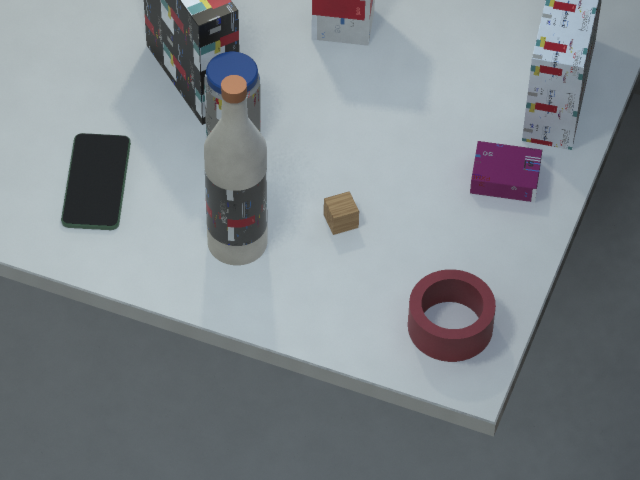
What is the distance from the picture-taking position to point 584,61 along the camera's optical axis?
3.083 meters

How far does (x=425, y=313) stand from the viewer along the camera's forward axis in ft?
9.980

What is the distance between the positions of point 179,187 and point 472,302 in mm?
417

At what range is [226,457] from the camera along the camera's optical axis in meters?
3.686

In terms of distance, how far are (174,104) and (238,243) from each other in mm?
285

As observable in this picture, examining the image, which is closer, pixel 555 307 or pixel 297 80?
pixel 297 80

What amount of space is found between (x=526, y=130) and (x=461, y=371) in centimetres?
37.9

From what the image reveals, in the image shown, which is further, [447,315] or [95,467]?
[95,467]

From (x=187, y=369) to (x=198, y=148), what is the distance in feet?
2.186

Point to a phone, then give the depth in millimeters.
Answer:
(96, 181), 3153 millimeters

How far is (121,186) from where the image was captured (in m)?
3.148

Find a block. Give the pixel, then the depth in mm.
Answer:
(341,213), 3092 mm

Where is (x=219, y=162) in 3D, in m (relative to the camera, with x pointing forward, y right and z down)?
(2.935, -0.120, -0.093)

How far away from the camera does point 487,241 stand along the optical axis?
3.112 meters

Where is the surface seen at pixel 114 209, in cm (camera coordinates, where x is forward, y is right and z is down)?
(312.5, -26.2, -3.9)

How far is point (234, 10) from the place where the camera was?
3.089 meters

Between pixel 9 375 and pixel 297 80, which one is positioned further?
pixel 9 375

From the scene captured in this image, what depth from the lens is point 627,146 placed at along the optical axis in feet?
13.347

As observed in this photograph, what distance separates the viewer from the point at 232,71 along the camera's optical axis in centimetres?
307.9
